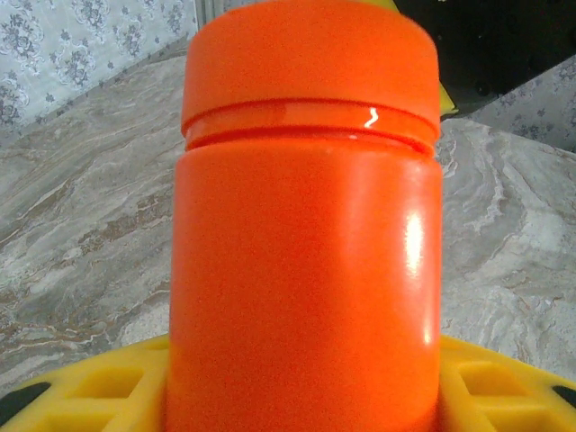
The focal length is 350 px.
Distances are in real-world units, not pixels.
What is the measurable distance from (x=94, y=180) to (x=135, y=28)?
12.51 inches

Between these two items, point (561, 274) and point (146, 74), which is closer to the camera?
point (561, 274)

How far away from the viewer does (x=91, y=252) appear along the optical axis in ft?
1.15

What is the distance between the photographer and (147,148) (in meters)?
0.46

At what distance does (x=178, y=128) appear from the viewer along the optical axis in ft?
1.62

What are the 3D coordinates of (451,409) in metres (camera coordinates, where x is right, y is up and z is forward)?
(0.026, -0.031, 0.057)

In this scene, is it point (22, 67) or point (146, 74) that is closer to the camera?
point (22, 67)

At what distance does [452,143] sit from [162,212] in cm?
42.6

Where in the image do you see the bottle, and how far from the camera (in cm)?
(306, 288), 5.0 cm

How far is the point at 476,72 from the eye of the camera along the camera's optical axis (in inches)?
5.20

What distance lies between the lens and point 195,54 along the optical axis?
0.201 ft

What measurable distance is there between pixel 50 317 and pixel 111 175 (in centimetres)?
18.1

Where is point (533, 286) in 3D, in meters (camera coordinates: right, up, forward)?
(0.258, -0.075, 0.374)

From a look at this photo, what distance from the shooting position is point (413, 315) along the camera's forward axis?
5.5 cm

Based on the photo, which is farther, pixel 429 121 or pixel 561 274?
pixel 561 274

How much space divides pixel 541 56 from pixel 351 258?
109 millimetres

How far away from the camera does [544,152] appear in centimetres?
54.2

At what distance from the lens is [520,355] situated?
0.32m
